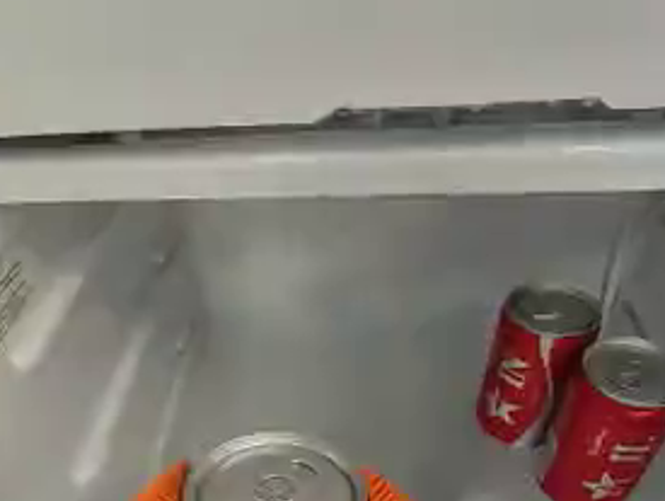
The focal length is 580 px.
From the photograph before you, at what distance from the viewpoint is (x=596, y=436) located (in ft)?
1.031

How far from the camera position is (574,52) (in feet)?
0.585

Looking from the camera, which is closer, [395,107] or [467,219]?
[395,107]

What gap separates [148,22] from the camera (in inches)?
6.72

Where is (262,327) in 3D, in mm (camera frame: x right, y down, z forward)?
(-67, 74, 554)

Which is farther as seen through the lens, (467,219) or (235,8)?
(467,219)

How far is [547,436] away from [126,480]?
0.878 feet

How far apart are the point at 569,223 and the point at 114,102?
0.435m

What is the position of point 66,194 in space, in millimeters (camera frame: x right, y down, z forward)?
(-95, -19, 209)

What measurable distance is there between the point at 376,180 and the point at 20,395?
174 millimetres

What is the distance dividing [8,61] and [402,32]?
0.364ft

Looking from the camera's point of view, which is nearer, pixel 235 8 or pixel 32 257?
pixel 235 8

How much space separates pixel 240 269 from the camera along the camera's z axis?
1.793ft

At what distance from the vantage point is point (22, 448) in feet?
0.758

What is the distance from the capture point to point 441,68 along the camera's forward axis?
0.179 m

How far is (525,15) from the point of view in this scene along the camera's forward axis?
173 millimetres

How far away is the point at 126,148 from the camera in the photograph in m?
0.203

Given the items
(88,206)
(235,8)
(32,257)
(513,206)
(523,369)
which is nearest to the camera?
(235,8)

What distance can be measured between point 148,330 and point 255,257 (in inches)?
6.40

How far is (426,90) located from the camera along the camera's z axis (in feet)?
0.595

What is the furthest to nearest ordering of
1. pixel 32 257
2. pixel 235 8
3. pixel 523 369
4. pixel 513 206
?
pixel 513 206
pixel 523 369
pixel 32 257
pixel 235 8

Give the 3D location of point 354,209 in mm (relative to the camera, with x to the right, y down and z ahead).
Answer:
(18, -32, 528)

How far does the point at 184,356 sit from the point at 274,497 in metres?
0.335
